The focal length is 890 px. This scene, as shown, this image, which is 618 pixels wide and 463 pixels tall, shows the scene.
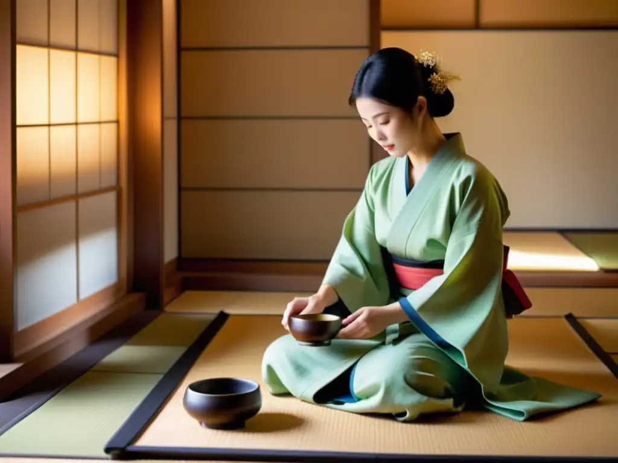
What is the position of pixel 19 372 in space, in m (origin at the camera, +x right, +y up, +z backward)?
(-1.01, -0.49, -3.13)

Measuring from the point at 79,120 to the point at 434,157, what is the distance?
1831 millimetres

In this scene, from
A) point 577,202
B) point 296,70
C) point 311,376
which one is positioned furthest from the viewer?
point 577,202

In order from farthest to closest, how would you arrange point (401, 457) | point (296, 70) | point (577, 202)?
point (577, 202), point (296, 70), point (401, 457)

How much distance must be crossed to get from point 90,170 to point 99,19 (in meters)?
0.76

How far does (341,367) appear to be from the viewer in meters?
2.95

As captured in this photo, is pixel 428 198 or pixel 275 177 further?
pixel 275 177

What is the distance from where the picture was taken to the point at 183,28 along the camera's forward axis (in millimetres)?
5438

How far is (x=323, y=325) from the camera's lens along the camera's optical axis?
2.77 m

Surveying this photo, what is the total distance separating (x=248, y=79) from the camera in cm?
544

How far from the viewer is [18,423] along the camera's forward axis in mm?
2697

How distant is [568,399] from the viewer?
2.94 m

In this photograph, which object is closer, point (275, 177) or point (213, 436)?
point (213, 436)

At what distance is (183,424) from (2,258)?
3.27 feet

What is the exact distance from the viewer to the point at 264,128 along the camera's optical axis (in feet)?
18.0

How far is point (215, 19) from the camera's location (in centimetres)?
543

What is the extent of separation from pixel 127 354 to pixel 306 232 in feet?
6.70

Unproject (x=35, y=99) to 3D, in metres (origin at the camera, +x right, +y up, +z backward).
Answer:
(-1.08, 0.52, -3.53)

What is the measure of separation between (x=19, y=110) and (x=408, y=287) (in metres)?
1.60

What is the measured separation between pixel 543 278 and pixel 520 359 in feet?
5.61

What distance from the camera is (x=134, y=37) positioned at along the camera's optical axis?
468cm

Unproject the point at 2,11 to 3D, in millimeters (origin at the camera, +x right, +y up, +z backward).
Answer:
(-1057, 761, -3080)
